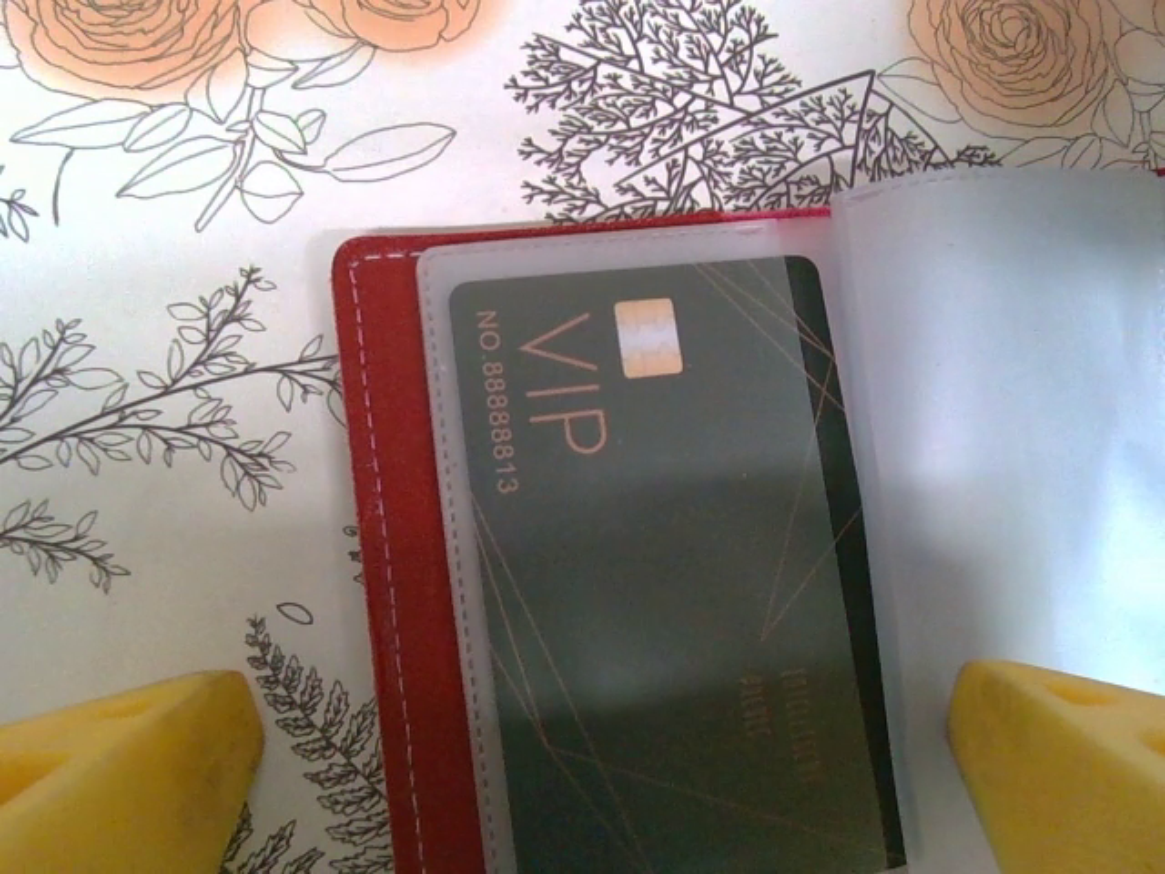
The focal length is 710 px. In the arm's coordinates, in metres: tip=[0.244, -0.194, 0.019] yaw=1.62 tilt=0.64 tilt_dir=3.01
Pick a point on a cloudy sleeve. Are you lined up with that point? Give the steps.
Cloudy sleeve: at (1020, 419)
Spot straight below the gripper: (602, 697)
Offset right in the image ≈ 0.060 m
Offset up in the image ≈ 0.037 m
Image right, in the arm's axes = (cos(yaw), sin(yaw)) = (cos(1.62), sin(1.62)) = (-0.049, 0.999)
Image up, in the arm's axes = (-sin(yaw), cos(yaw)) = (-0.999, -0.049)
Move = offset right * image right + offset up * image up = 0.060 * (-0.049, 0.999) + 0.037 * (-0.999, -0.049) = (-0.040, 0.058) m
New position = tip + move = (0.244, -0.194) + (-0.040, 0.058) = (0.204, -0.136) m
Distance to move = sqrt((-0.040)^2 + 0.058^2) = 0.070 m
Lined up (within 0.02 m)? 0.070 >= 0.02, so no
